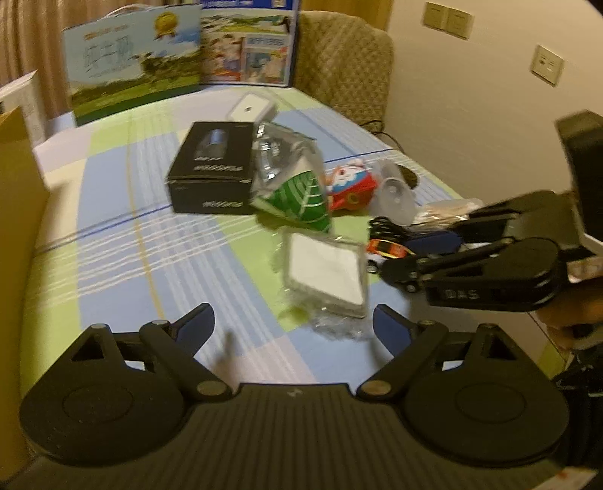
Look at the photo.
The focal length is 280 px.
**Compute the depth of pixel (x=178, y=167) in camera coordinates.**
~24.3 centimeters

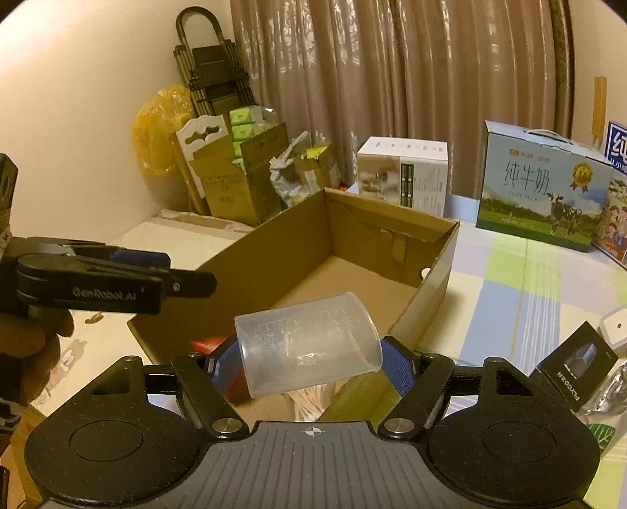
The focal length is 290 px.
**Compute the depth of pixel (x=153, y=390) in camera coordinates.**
~7.4 centimeters

